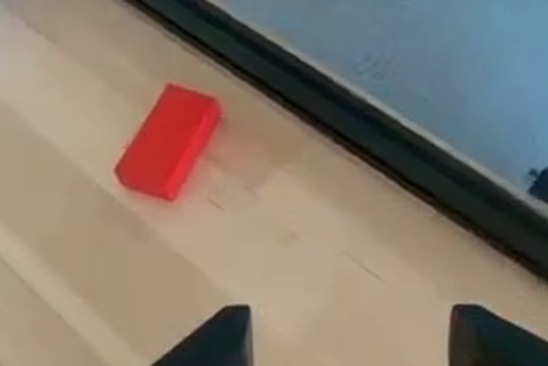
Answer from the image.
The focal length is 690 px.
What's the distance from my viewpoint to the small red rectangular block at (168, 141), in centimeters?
approx. 36.0cm
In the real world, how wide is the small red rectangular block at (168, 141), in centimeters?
approx. 3.5cm
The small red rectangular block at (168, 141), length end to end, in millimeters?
approx. 63mm
